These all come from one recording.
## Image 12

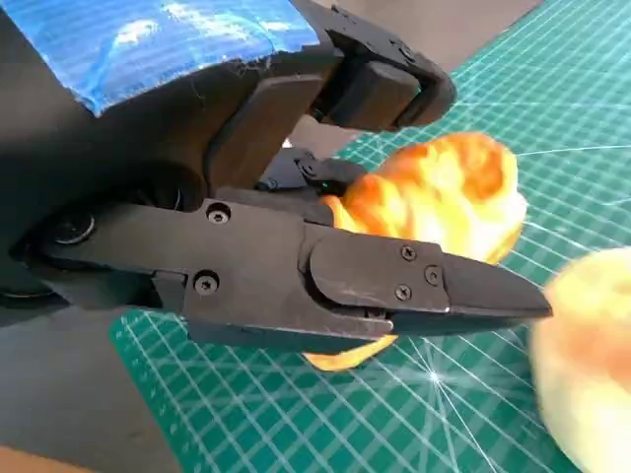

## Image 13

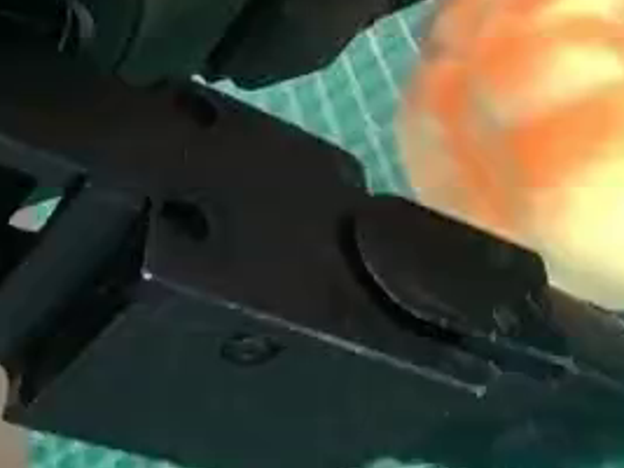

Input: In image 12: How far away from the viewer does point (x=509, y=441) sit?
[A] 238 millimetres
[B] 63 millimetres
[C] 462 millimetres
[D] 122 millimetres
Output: D
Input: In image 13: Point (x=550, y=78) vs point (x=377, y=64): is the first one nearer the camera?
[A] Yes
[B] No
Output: A
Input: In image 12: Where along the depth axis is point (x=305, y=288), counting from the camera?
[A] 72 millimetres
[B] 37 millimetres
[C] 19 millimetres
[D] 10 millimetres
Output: A
